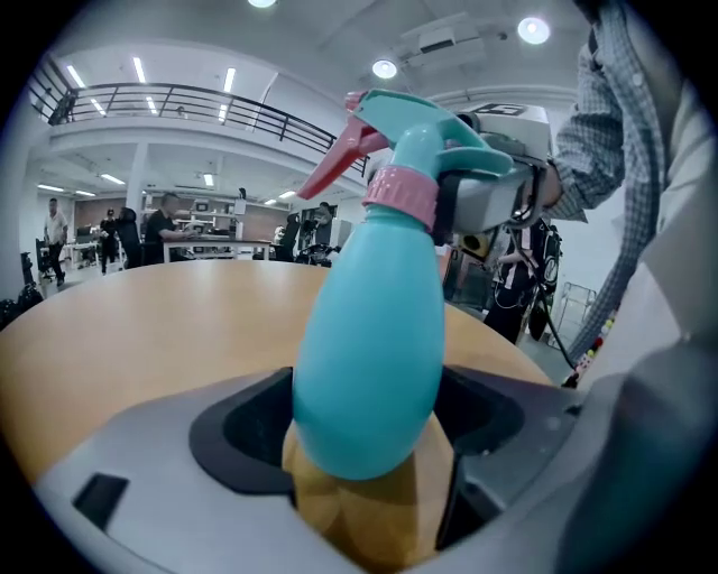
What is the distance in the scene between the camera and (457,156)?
6.3cm

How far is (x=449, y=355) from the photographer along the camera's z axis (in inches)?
8.02

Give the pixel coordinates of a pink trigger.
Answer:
(336, 163)

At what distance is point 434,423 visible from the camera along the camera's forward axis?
109 mm
